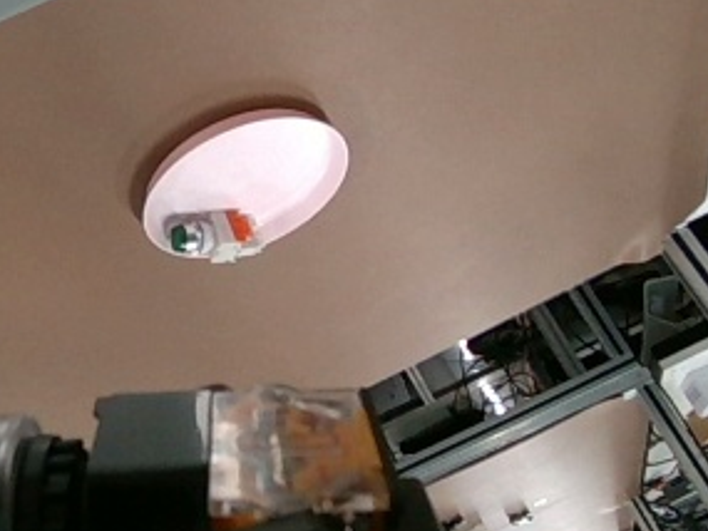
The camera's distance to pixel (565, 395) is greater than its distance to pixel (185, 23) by 135.8cm.
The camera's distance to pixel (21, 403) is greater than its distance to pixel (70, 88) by 35.8cm.
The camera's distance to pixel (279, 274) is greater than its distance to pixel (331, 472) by 86.1cm.
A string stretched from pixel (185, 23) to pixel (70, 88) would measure 9.1cm.
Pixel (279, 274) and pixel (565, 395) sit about 113.8cm from each other.
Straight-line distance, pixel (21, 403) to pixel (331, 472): 93.9cm.
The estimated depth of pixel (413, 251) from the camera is 108.4cm.
